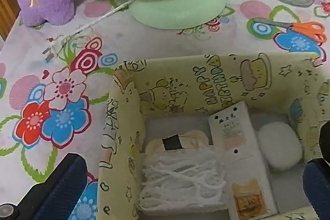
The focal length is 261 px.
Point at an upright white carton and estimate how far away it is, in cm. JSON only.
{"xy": [241, 158], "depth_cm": 23.8}
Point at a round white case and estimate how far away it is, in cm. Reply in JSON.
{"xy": [279, 145], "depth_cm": 25.3}
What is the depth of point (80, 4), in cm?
46.8
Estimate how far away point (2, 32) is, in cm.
48.6
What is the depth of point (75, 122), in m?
0.306
